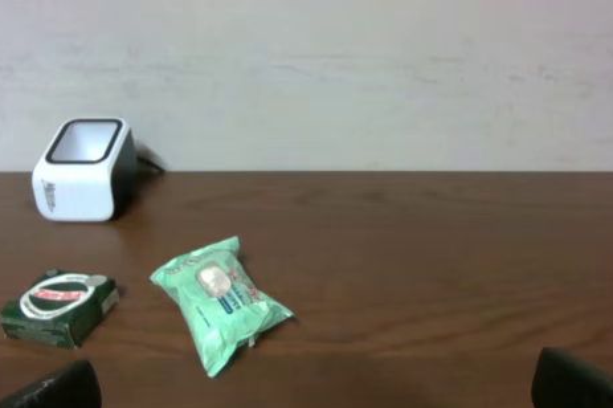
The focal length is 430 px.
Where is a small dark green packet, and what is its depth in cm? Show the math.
Position in the image: (61, 309)
Opposite edges: (10, 301), (104, 314)
Size in pixels = sqrt((104 - 10)**2 + (314 - 301)**2) = 95 px
Actual size ~ 7.0 cm
Depth = focal length * actual size / size in pixels = 430 * 7.0 / 95 = 31.7 cm
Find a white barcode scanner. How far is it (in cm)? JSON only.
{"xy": [85, 172], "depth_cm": 46.0}
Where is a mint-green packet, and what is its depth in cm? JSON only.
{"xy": [228, 310], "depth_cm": 31.4}
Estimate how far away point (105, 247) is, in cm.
44.2
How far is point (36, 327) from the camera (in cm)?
31.6
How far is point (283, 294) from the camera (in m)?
0.377
